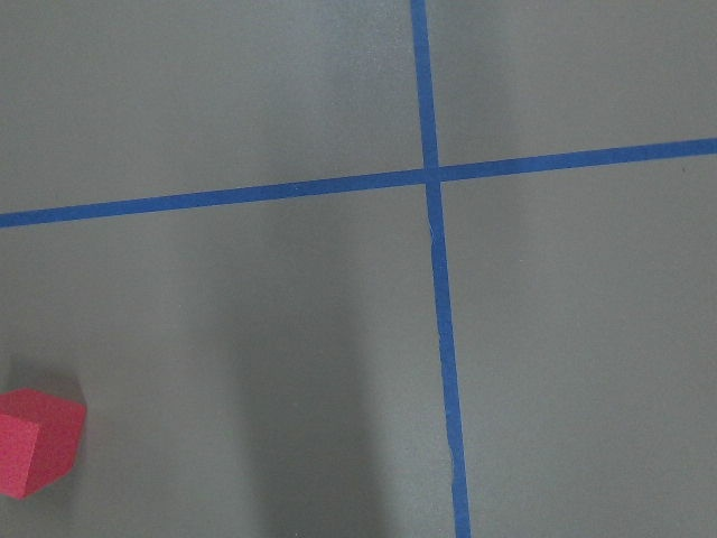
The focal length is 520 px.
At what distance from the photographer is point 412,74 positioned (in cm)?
35.1

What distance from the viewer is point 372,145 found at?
354mm

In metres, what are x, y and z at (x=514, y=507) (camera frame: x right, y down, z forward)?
(0.105, 0.161, 0.346)

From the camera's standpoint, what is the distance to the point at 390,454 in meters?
0.354

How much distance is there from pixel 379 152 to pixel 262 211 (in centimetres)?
9.0

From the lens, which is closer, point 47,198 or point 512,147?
point 512,147

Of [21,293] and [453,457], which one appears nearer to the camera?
[453,457]

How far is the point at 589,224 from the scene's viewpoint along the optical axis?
342 millimetres

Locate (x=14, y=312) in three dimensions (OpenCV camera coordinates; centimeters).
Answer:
(-25.2, 3.3, 37.7)

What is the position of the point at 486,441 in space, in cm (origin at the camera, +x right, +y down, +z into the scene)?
(8.6, 11.7, 34.8)

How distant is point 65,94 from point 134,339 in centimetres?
18.4

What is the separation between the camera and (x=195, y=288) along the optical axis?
36.5cm

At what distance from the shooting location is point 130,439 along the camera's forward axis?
0.369 meters

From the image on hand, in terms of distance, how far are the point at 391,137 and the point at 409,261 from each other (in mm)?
86

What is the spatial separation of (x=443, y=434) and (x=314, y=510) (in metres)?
0.104

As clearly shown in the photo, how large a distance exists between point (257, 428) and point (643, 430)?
0.851 ft

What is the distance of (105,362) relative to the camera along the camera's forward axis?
0.371 meters

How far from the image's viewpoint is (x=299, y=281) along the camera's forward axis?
359 millimetres

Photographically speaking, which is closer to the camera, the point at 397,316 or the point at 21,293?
the point at 397,316

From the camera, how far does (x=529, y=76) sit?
13.57 inches

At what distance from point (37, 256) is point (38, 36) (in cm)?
16.0
